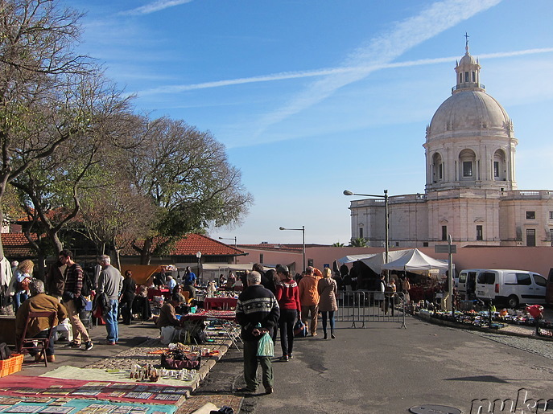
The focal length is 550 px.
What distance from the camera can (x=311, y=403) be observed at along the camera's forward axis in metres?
7.24

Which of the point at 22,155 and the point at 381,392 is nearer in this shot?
the point at 381,392

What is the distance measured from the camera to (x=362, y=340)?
41.9ft

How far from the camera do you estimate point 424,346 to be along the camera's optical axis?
471 inches

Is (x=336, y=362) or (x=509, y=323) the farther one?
(x=509, y=323)

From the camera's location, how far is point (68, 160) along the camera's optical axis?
1742 centimetres

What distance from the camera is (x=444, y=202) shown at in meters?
67.4

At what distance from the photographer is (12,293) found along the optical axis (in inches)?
508

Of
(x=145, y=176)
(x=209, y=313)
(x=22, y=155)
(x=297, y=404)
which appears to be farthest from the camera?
(x=145, y=176)

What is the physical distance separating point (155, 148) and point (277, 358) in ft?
89.0

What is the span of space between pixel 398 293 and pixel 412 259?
242 inches

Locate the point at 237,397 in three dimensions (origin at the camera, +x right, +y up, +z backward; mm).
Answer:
(-524, -2541, -7406)

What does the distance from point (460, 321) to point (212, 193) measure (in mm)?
23547

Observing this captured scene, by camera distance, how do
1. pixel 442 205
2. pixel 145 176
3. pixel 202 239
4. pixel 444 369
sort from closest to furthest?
pixel 444 369
pixel 145 176
pixel 202 239
pixel 442 205

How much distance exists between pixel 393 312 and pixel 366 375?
853cm

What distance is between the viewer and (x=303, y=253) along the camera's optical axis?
43419 millimetres

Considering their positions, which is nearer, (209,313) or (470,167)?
(209,313)

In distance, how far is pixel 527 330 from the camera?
15045 mm

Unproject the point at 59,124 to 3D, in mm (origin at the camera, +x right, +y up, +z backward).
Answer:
(-6183, 2360, -15992)

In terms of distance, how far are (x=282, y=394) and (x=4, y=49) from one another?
815 centimetres

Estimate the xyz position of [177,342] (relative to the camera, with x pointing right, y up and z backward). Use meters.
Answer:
(-1.93, -2.65, -10.86)

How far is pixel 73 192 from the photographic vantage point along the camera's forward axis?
17463mm

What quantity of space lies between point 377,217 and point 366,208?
1958 mm
